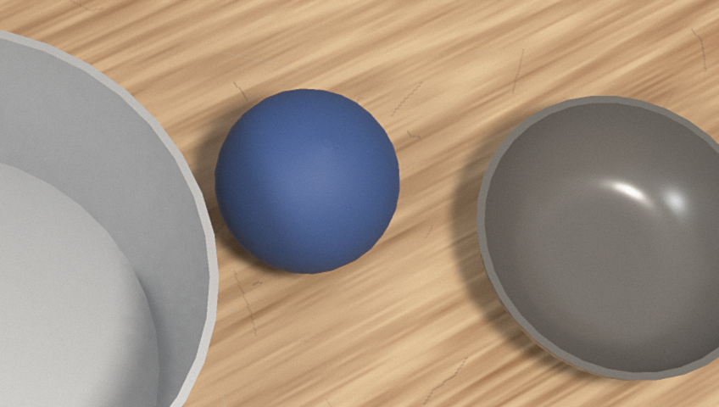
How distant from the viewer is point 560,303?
0.916 metres

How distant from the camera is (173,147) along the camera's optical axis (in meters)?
0.804

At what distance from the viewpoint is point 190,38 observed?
3.047 ft

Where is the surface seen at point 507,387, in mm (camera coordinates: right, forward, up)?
(55, 903, -68)

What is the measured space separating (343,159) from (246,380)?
9.2 cm

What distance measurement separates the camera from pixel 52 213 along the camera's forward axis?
88.4cm

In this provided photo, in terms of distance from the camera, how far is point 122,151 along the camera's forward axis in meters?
0.834

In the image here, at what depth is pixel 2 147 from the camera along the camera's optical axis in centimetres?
87.6

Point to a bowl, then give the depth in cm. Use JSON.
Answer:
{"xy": [607, 236], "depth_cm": 93.2}

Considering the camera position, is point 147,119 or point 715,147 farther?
point 715,147

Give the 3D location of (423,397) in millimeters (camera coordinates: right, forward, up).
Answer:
(23, 893, -71)

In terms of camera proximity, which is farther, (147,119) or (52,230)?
(52,230)

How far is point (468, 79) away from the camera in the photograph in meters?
0.949

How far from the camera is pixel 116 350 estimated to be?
869mm

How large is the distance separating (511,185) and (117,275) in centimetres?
15.3

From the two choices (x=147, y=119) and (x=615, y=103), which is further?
(x=615, y=103)

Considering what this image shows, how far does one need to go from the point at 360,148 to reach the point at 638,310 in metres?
0.138

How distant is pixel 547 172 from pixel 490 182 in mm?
40
